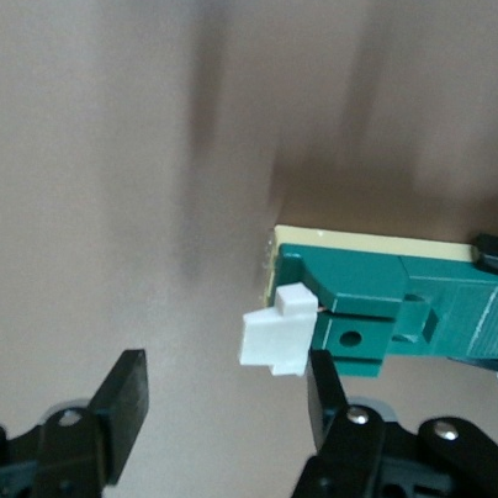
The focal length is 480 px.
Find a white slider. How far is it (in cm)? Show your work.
Pixel: (276, 339)
Edge pixels: (243, 324), (313, 332)
Size in pixels = sqrt((313 - 243)^2 + (332 - 324)^2) = 70 px
True size ≈ 2.7 cm
Depth = focal length * true size / size in pixels = 480 * 2.7 / 70 = 18.5 cm
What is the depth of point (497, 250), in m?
0.208
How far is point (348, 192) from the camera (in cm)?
21.1
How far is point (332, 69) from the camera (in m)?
0.187
